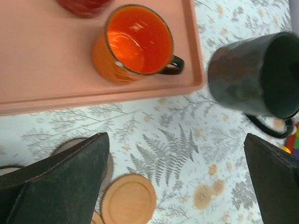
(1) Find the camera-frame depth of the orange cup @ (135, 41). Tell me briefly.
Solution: It's roughly 14.3 in from the lens.
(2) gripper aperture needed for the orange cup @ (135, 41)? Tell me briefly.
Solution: Somewhere near 4.1 in.
